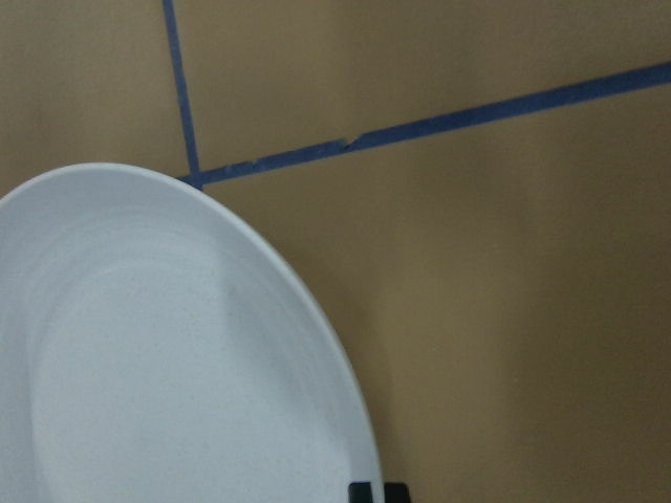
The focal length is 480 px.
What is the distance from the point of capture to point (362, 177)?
1.006ft

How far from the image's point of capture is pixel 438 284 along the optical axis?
0.954 ft

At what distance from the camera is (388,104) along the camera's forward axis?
295 mm

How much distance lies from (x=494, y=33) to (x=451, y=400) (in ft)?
0.697

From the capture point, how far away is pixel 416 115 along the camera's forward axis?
28.8 cm

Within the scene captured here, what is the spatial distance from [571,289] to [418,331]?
90 mm

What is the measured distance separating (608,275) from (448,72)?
140mm

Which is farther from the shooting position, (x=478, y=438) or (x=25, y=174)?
(x=25, y=174)

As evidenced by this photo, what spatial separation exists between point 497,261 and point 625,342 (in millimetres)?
75

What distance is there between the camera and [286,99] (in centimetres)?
32.7

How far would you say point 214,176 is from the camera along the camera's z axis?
1.178 ft

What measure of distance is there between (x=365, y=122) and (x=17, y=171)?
36.9 centimetres

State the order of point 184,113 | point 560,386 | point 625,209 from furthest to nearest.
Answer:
point 184,113 > point 560,386 > point 625,209

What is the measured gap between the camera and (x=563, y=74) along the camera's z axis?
0.251 m

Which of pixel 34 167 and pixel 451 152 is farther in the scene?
pixel 34 167

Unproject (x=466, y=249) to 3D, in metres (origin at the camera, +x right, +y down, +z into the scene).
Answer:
(0.075, 0.000, 0.282)

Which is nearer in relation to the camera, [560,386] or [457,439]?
[560,386]

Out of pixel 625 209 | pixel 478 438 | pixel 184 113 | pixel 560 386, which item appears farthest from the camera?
pixel 184 113

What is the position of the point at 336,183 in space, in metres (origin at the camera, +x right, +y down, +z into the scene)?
(-0.001, -0.043, 0.315)

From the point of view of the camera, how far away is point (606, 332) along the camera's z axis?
252 mm

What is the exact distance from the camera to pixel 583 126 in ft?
0.816

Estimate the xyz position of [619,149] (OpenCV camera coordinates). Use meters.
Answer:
(0.141, -0.050, 0.243)

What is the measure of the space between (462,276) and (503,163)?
67 millimetres
